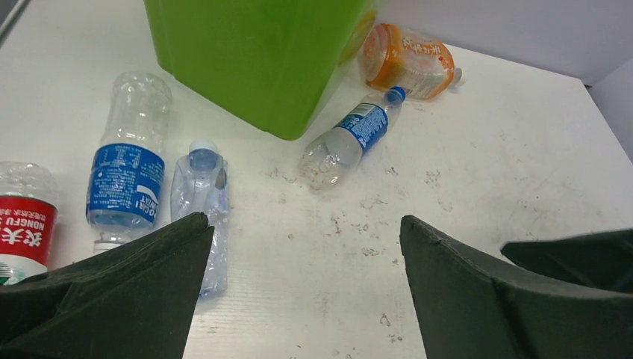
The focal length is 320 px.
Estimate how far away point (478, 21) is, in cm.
65.7
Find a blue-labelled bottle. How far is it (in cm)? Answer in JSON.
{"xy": [128, 164], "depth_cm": 30.4}
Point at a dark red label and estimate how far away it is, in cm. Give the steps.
Position in the image: (27, 215)
Edge pixels: (19, 255), (29, 198)
Apparent size = √((29 − 19)² + (255 − 198)²) = 58 px
Real size ≈ 4.9 cm
Depth = focal length × real size / apparent size = 320 × 4.9 / 58 = 27.0 cm
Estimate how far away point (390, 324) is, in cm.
36.4
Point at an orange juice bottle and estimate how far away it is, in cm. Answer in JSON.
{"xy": [405, 59], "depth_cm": 50.9}
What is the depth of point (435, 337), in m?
0.104
